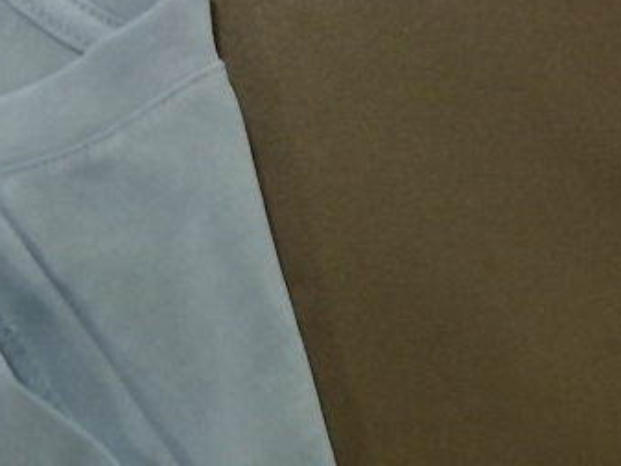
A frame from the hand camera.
Give the depth of the surface at (330, 218) relative to the camera. Answer: I'd say 0.168 meters.
What's the z-distance of the surface at (102, 54) from the camera? Answer: It's about 0.180 meters away.
the depth at the surface at (570, 267)? Answer: It's 0.161 meters away.
Can you measure the surface at (365, 361) to the surface at (26, 249)? Answer: 0.074 meters
